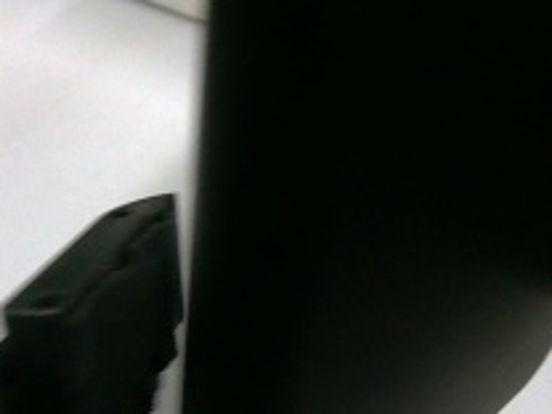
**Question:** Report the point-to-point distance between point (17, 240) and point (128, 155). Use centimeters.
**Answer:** 6.3

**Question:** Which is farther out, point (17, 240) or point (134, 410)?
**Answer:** point (17, 240)

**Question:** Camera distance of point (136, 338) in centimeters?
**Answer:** 8.0

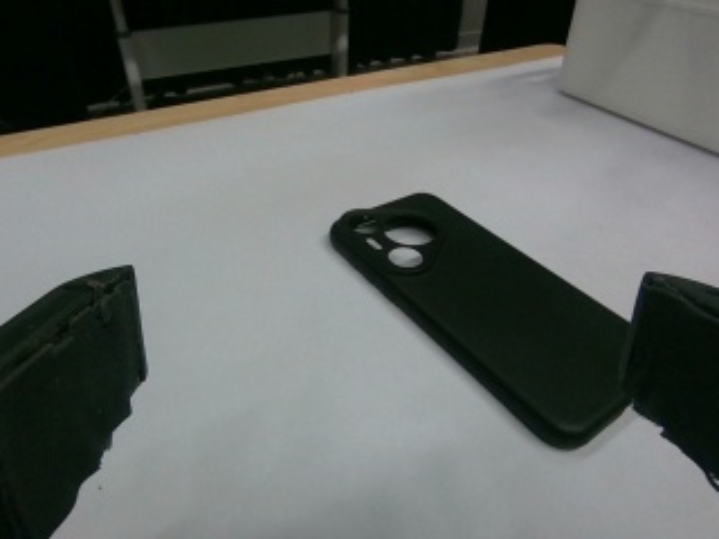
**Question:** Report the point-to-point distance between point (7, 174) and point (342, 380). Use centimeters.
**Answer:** 28.3

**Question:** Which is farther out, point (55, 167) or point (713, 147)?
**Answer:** point (713, 147)

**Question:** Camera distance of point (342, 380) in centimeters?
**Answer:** 20.2

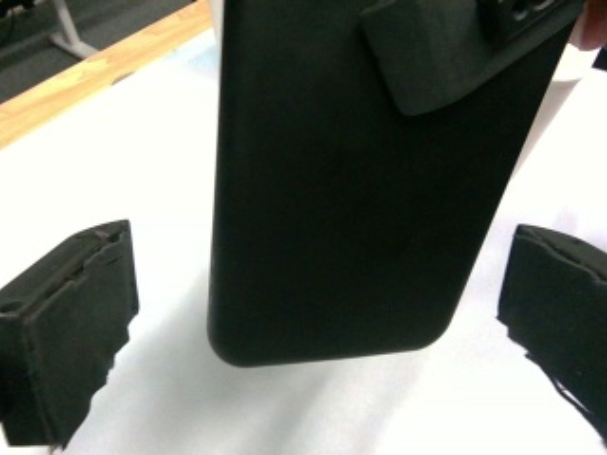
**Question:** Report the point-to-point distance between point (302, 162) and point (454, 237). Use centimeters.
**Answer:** 4.3

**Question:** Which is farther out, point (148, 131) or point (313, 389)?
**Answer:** point (148, 131)

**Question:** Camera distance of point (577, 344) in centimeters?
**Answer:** 9.1

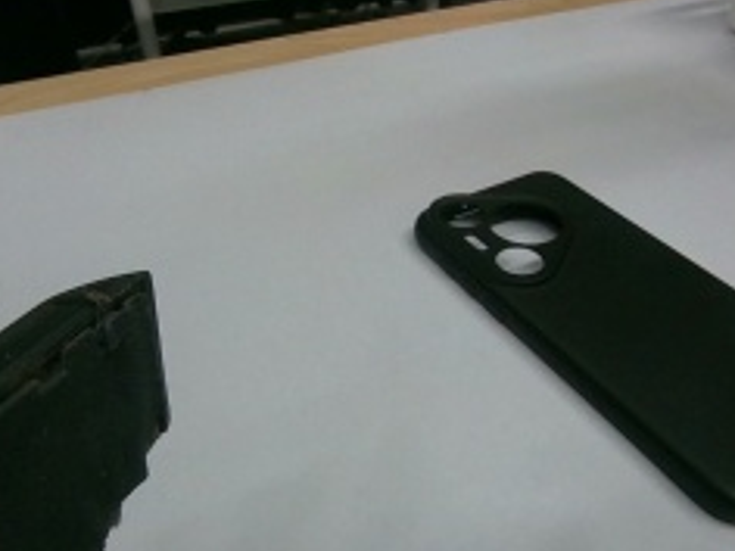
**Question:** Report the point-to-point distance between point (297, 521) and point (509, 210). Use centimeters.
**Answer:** 15.3

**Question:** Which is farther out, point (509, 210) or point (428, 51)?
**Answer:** point (428, 51)

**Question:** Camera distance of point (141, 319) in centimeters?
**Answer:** 8.5

